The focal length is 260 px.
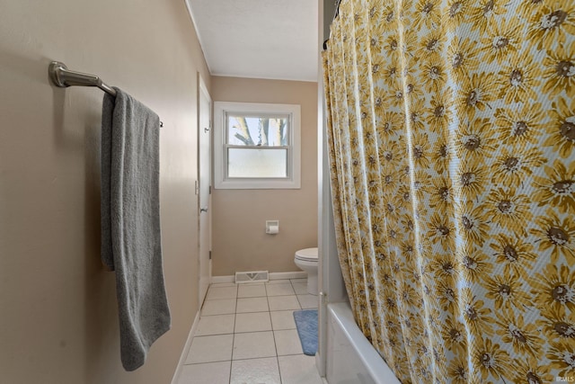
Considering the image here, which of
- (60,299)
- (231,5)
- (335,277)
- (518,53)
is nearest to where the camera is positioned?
(518,53)

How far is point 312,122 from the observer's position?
10.3ft

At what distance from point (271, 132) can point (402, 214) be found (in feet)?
8.41

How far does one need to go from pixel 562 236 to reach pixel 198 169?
7.24 feet

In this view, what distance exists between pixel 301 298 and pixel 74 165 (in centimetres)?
242

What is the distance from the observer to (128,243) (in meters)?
0.70

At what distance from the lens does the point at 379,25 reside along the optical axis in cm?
79

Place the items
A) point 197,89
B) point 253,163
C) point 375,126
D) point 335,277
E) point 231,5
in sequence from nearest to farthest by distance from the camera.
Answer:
1. point 375,126
2. point 335,277
3. point 231,5
4. point 197,89
5. point 253,163

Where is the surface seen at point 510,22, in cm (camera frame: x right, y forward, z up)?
(38, 44, 29)

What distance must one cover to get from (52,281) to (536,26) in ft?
3.34

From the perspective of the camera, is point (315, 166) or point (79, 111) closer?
point (79, 111)

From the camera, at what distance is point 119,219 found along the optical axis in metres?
0.65

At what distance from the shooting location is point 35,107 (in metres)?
0.52

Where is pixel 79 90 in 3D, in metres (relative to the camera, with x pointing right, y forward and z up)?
(-0.53, 0.67, 0.26)

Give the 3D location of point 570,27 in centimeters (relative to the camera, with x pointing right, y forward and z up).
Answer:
(41, 37, 24)

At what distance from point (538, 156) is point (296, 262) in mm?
2483

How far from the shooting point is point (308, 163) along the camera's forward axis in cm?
315

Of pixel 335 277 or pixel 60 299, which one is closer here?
pixel 60 299

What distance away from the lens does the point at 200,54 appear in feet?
7.79

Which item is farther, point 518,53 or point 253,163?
point 253,163

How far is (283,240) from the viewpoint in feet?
10.3

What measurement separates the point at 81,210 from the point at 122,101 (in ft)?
0.99

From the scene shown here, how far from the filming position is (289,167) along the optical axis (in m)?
3.17
